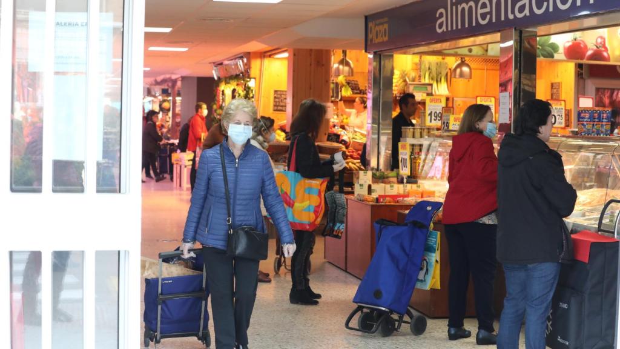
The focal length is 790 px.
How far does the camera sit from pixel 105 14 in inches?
117

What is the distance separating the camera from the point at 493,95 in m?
12.5

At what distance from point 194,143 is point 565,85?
23.2 feet

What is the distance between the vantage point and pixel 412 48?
28.3 feet

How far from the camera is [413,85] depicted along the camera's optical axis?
11.8m

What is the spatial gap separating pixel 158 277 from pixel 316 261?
401 cm

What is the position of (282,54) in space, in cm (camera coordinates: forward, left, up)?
(1451, 50, 219)

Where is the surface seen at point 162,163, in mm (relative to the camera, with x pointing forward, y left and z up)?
(20984, 3903, 297)

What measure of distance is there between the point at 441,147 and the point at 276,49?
7285 millimetres

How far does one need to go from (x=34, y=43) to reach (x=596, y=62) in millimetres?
8166

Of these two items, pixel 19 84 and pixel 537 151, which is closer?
pixel 19 84

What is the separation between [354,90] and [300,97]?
0.92 meters

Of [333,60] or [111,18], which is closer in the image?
[111,18]

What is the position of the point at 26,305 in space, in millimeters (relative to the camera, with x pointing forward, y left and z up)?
(2982, 1065, -493)

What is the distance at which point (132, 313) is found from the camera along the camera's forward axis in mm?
3018

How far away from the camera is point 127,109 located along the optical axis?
299cm

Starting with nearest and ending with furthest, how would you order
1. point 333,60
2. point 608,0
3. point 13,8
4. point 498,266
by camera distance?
1. point 13,8
2. point 608,0
3. point 498,266
4. point 333,60

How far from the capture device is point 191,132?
15586mm

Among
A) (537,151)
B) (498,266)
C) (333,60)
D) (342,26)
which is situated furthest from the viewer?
(333,60)

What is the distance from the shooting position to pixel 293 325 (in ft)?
19.4

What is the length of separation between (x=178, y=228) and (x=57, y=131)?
8.14 metres

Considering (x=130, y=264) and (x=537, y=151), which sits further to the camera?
(x=537, y=151)

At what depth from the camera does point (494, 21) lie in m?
6.54
